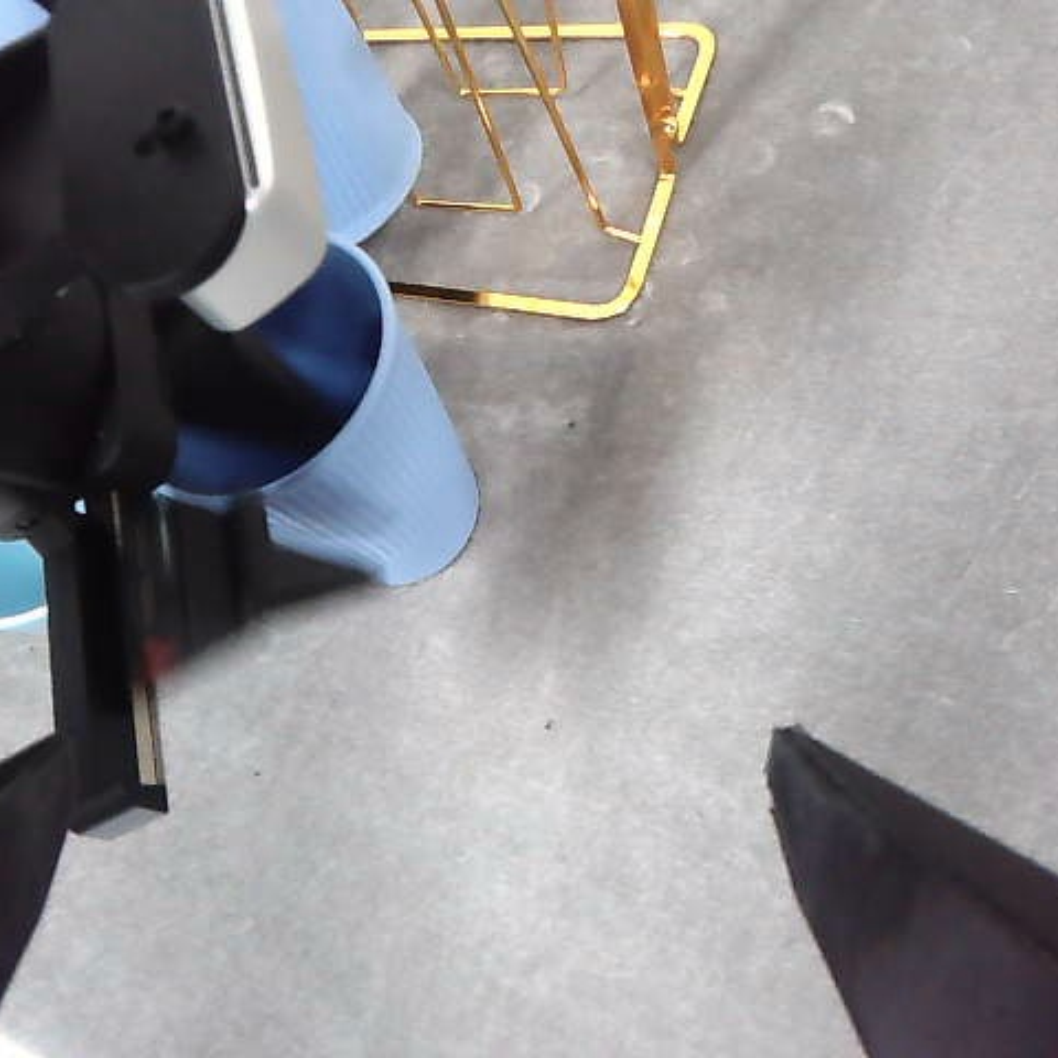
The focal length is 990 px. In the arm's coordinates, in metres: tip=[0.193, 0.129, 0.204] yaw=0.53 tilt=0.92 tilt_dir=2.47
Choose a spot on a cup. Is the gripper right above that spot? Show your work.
Cup: at (382, 463)
Where the gripper would land: (704, 915)
Error right in the image: about -0.055 m
Error up in the image: about 0.104 m
Image right, in the arm's axes = (cos(yaw), sin(yaw)) = (cos(0.53), sin(0.53)) = (0.863, 0.506)
Image up, in the arm's axes = (-sin(yaw), cos(yaw)) = (-0.506, 0.863)
Move = error right * image right + error up * image up = -0.055 * (0.863, 0.506) + 0.104 * (-0.506, 0.863) = (-0.100, 0.062) m
Goal = tip + move = (0.193, 0.129) + (-0.100, 0.062) = (0.093, 0.191) m
Distance to move = sqrt((-0.100)^2 + 0.062^2) = 0.118 m
Lined up (within 0.02 m)? 0.118 >= 0.02, so no
